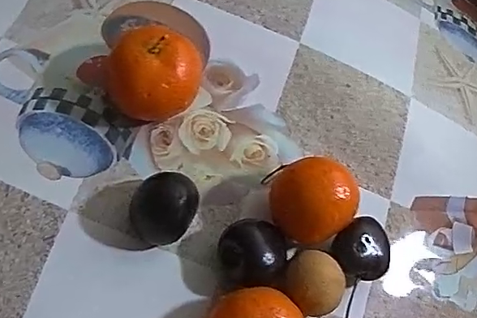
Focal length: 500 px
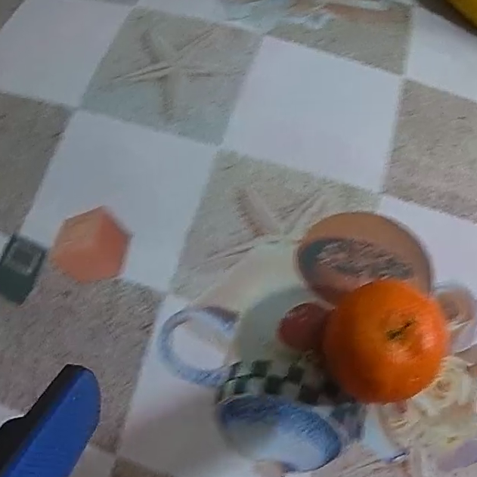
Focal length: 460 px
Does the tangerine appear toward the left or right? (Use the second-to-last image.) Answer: left
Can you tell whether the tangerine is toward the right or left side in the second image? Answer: right
